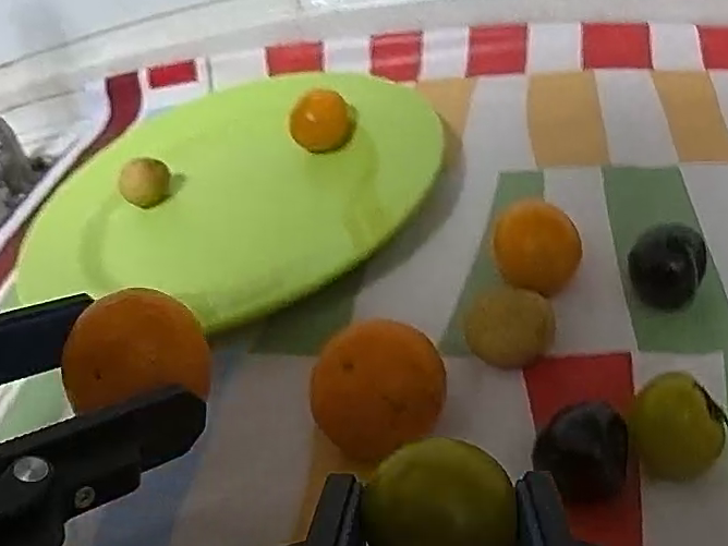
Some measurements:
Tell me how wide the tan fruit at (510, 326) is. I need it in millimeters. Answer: 30mm.
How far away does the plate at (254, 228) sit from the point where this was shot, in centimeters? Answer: 29.4cm.
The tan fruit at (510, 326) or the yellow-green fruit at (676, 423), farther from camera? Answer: The tan fruit.
